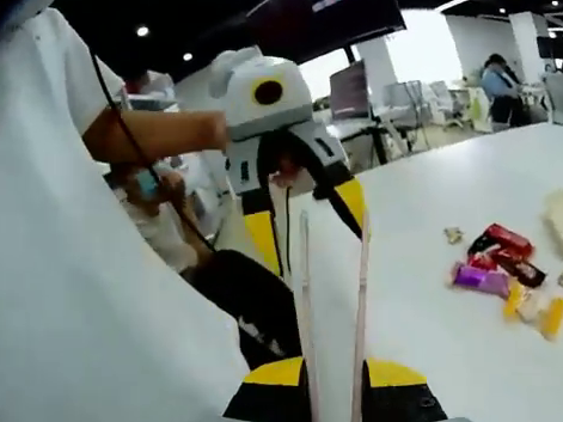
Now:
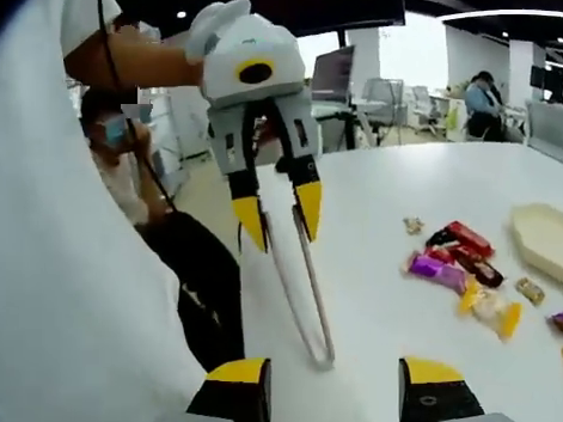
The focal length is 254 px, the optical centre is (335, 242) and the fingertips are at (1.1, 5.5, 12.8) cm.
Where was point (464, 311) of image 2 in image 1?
[510, 316]
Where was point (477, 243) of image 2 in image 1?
[517, 243]
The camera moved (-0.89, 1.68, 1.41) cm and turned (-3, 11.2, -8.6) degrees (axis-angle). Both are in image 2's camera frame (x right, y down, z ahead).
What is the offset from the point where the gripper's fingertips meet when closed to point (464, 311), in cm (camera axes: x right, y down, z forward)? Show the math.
Match in image 1: (510, 316)
Lens distortion: too large to triangulate
Depth by eye ~ 23.2 cm
Right of the camera ~ 13.4 cm
Down from the camera ~ 7.2 cm
Offset = (right, down, depth) - fingertips = (13.4, 7.2, 23.2) - (1.1, 5.5, 12.8) = (12.3, 1.7, 10.4) cm
Is that point where the fingertips would close? no
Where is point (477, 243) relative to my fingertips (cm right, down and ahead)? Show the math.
Match in image 1: (517, 243)
Lens distortion: too large to triangulate
Depth by eye ~ 31.2 cm
Right of the camera ~ 19.7 cm
Down from the camera ~ 0.1 cm
Offset = (right, down, depth) - fingertips = (19.7, 0.1, 31.2) - (1.1, 5.5, 12.8) = (18.6, -5.4, 18.4) cm
Is that point where the fingertips would close? no
